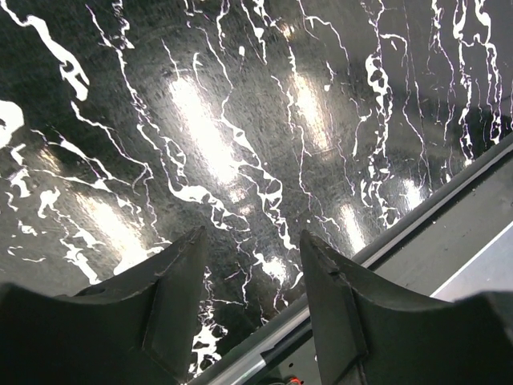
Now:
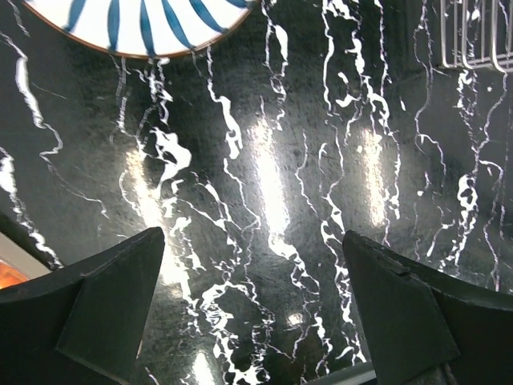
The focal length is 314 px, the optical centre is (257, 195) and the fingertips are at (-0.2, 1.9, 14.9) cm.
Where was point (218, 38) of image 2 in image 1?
out of view
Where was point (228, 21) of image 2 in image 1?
out of view
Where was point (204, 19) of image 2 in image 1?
out of view
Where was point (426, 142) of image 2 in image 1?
[317, 25]
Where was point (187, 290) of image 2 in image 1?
[91, 273]
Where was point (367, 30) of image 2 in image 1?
out of view
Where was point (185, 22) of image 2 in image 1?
out of view
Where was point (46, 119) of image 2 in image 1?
out of view
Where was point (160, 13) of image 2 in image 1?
out of view
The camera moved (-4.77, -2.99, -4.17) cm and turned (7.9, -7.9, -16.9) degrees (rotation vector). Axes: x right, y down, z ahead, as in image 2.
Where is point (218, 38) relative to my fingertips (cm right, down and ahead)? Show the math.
Same point in image 1: out of view, so can't triangulate
Depth: about 23.3 cm
Right of the camera = (x - centre x) * depth / focal length = (218 - 257) * 23.3 / 314 = -2.9 cm
Down from the camera = (y - centre y) * depth / focal length = (38 - 195) * 23.3 / 314 = -11.7 cm
From the fingertips = (right, down, depth) - fingertips = (-2.9, -11.7, 23.3) - (-0.2, 1.9, 14.9) = (-2.7, -13.6, 8.4) cm
Between the fingers? no
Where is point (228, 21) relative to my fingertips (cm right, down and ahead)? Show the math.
Same point in image 1: out of view, so can't triangulate
Depth: about 23.2 cm
Right of the camera: about -2.2 cm
Down from the camera: about -13.0 cm
From the fingertips = (right, down, depth) - fingertips = (-2.2, -13.0, 23.2) - (-0.2, 1.9, 14.9) = (-2.0, -14.9, 8.3) cm
Between the fingers? no
